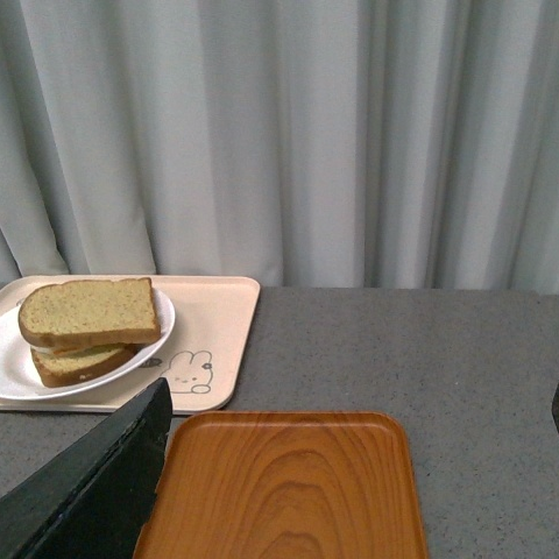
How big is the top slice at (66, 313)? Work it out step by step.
Actual span ~ 14.1 cm
Edge pixels: (18, 315), (154, 310)
Apparent span = sqrt((154 - 18)**2 + (315 - 310)**2) = 136 px
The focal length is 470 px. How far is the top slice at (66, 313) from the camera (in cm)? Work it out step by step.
Distance = focal length * actual span / apparent span = 470 * 14.1 / 136 = 48.7 cm
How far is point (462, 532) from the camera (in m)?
0.36
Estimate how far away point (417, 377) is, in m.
0.52
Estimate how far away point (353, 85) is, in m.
0.55
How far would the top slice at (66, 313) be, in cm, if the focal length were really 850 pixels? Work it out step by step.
Distance = focal length * actual span / apparent span = 850 * 14.1 / 136 = 88.1 cm
